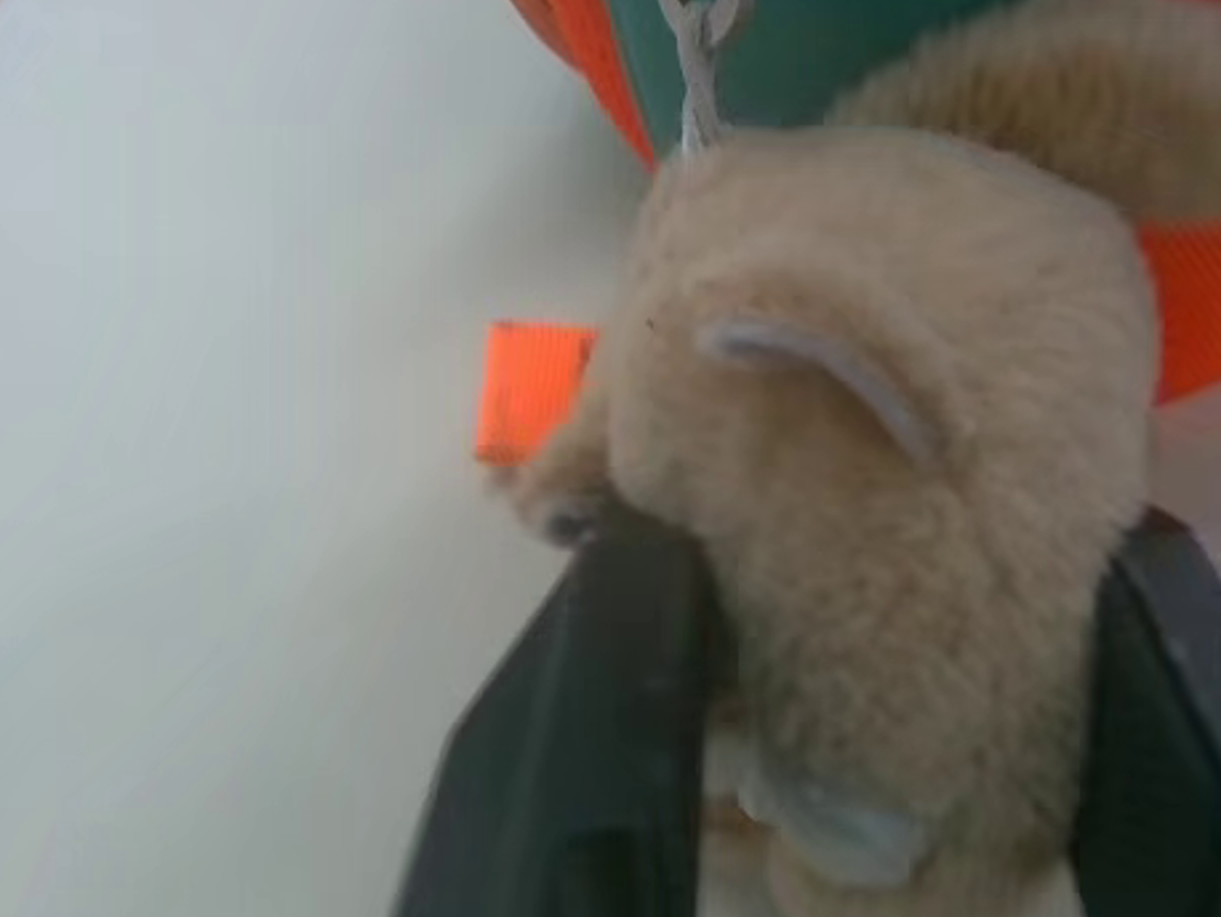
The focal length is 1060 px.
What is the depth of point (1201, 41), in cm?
8.5
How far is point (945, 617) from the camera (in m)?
0.071
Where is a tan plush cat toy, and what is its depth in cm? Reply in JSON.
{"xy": [878, 350], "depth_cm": 7.2}
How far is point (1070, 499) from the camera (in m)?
0.073
